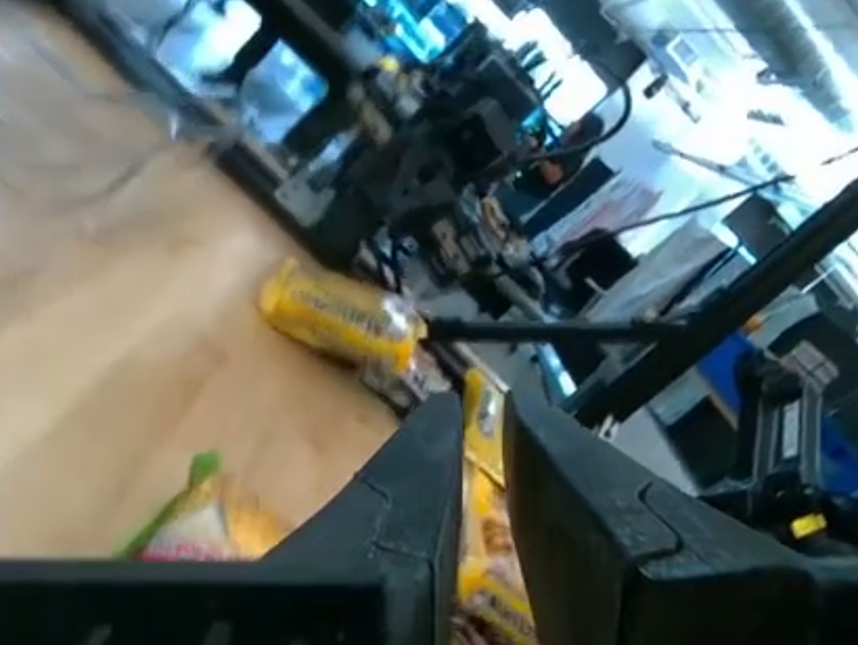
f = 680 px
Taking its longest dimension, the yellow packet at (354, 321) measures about 13.5 centimeters.
